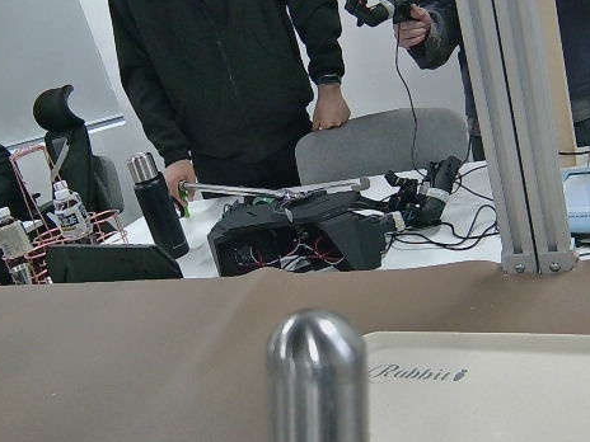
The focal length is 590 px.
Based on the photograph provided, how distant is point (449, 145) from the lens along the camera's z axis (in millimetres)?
1344

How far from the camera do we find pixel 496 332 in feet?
1.78

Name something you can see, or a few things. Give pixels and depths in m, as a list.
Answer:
- masher (318, 404): 0.107 m

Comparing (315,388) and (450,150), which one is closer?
(315,388)

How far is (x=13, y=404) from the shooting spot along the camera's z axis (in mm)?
675

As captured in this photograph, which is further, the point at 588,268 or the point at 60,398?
the point at 60,398

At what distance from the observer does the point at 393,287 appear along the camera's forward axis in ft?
2.21

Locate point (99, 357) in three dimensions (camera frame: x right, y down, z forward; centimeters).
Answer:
(-24.4, 17.1, 72.2)

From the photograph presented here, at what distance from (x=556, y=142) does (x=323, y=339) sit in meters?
0.51

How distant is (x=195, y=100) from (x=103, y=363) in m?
0.93

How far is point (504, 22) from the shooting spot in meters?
0.52

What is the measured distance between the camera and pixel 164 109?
152.9 centimetres

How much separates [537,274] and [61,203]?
39.30 inches

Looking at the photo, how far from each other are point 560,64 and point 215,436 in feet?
3.13

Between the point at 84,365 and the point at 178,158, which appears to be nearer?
the point at 84,365

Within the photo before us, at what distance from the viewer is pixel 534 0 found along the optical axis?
51.3 cm

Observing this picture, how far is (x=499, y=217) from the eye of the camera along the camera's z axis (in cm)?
60.4

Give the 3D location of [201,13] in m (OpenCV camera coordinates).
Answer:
(-0.230, -0.512, 1.433)
